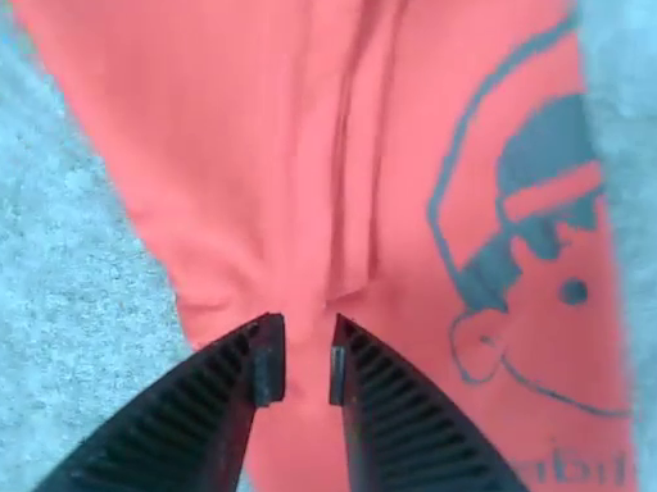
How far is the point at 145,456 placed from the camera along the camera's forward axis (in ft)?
0.286

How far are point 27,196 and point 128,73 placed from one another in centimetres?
4.9

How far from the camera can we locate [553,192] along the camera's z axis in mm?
175

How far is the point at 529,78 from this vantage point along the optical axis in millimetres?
162

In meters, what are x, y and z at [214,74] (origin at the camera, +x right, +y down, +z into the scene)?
(-0.031, -0.047, 0.158)

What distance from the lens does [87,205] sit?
17.2 cm

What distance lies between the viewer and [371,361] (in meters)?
0.118

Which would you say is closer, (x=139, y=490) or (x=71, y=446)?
(x=139, y=490)

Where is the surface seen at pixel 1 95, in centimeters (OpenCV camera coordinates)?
(-8.9, -4.1, 15.8)

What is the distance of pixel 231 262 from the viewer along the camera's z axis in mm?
168

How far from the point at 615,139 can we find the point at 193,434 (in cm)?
14.6

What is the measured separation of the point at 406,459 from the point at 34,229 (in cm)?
13.7

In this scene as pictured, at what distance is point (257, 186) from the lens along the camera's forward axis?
165 mm

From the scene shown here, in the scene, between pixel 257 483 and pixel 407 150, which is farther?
pixel 257 483

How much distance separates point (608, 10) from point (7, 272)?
19.1 cm

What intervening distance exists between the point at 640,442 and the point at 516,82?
0.491 ft

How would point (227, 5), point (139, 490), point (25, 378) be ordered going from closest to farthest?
1. point (139, 490)
2. point (227, 5)
3. point (25, 378)

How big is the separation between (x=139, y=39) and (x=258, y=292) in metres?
0.077

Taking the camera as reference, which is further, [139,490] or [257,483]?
[257,483]

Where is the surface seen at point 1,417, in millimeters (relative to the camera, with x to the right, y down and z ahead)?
(-114, 60, 203)

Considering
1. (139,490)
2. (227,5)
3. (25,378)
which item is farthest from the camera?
(25,378)

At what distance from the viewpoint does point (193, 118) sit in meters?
0.163

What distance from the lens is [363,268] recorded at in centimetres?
17.1
